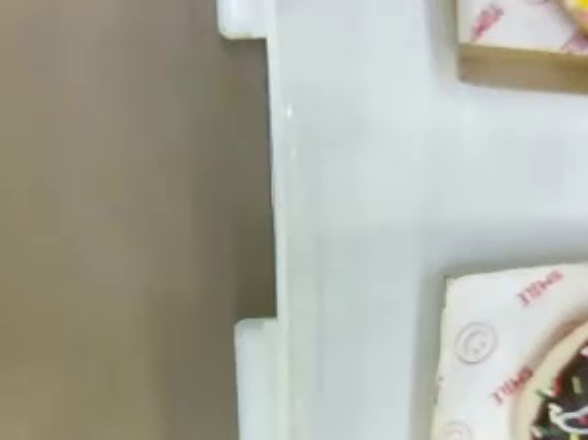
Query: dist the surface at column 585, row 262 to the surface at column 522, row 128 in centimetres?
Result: 6.3
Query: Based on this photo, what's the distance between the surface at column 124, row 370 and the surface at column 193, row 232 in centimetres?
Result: 6.5
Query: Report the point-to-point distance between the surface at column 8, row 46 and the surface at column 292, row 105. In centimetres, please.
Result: 10.7
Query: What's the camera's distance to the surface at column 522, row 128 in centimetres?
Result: 26.4
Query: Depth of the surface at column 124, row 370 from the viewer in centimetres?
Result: 28.0
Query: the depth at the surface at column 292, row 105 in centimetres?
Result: 25.2
